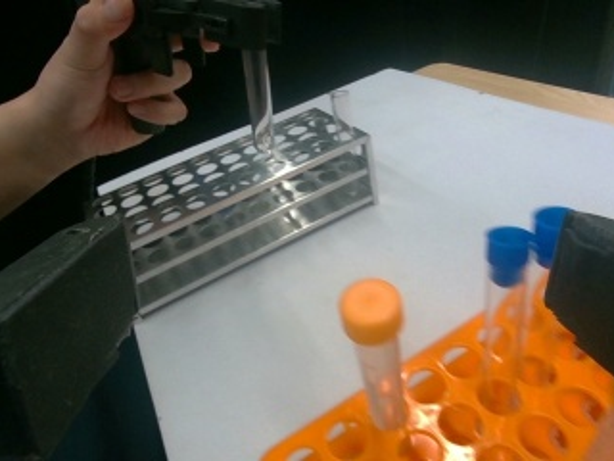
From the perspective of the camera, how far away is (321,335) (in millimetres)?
293

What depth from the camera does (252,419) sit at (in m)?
0.25

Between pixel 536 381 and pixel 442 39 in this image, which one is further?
pixel 442 39

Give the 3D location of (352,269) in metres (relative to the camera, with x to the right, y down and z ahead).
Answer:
(0.037, 0.032, 0.338)

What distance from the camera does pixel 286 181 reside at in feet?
1.19

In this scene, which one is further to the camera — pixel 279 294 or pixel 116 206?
pixel 116 206

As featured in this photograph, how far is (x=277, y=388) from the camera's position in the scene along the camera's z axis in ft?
0.88

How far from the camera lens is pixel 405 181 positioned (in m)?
0.42

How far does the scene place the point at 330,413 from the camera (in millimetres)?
195

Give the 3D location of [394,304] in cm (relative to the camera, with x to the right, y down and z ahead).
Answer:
(2.8, 2.4, 13.4)

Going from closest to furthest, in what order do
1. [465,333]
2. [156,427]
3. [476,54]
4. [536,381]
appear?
1. [536,381]
2. [465,333]
3. [156,427]
4. [476,54]

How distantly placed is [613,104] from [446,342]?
459 mm

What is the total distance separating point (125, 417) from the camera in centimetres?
32.7

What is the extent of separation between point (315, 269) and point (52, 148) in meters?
0.23

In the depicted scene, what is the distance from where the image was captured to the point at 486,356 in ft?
0.61

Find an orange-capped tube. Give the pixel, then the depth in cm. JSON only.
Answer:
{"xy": [373, 331], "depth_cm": 13.2}

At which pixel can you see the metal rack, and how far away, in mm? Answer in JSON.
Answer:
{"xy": [240, 202], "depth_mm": 356}

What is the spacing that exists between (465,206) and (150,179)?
0.29 metres

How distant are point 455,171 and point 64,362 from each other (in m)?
0.41
